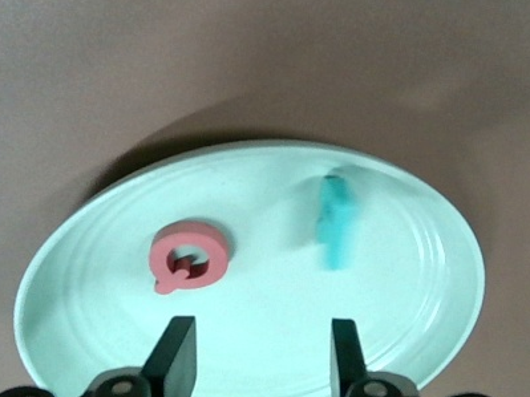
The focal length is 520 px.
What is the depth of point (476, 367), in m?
0.313
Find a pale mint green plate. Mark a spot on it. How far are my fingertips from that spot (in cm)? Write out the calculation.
Where the fingertips would meet: at (262, 362), depth ≈ 16.4 cm
Pale mint green plate: at (92, 315), depth ≈ 23.3 cm
Ahead = object depth − fingertip depth = 23.3 − 16.4 = 6.9 cm
Right of the fingertips ≈ -8.2 cm
Down from the fingertips ≈ 0.5 cm
Straight-line distance = √(ahead² + right² + down²) = √(6.9² + (-8.2)² + 0.5²) = 10.7 cm
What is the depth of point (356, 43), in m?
0.180
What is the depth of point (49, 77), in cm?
17.2
